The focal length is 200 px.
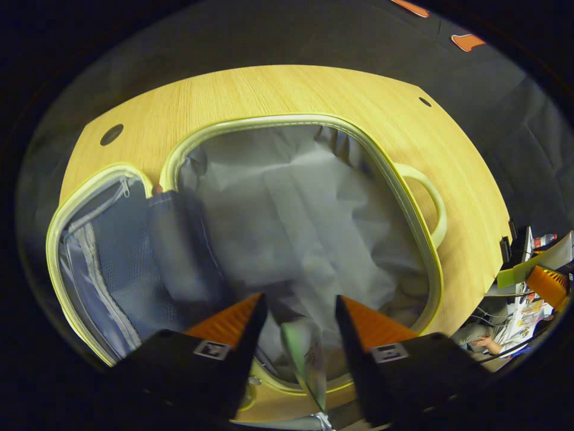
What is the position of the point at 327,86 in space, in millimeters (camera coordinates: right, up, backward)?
(79, 318, -319)

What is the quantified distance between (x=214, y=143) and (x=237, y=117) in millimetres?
114

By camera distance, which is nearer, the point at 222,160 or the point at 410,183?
the point at 222,160

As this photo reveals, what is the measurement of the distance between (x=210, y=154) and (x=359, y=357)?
23.1 cm

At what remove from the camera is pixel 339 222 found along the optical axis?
0.742 ft

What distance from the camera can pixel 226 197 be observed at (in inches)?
8.30

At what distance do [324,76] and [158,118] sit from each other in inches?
14.48

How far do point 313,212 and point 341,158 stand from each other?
8.6 centimetres

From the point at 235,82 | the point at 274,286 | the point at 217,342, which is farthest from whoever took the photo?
the point at 235,82

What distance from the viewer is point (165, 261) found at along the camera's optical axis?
0.423ft

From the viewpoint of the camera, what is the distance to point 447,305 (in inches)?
8.94

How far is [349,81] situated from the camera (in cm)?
34.6

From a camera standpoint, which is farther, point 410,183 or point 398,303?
point 410,183

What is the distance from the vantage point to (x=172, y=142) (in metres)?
0.225

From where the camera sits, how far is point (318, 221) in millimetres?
225

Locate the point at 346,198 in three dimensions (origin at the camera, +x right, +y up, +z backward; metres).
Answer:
(0.074, 0.024, -0.230)

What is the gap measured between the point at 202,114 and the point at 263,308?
12.35 inches

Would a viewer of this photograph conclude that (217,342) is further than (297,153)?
No

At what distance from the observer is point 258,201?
0.219 meters

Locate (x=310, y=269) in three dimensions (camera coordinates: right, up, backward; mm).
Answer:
(26, -69, -208)

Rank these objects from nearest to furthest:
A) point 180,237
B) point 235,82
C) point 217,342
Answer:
point 217,342, point 180,237, point 235,82

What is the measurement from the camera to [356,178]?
0.224 metres

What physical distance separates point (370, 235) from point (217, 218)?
0.181m
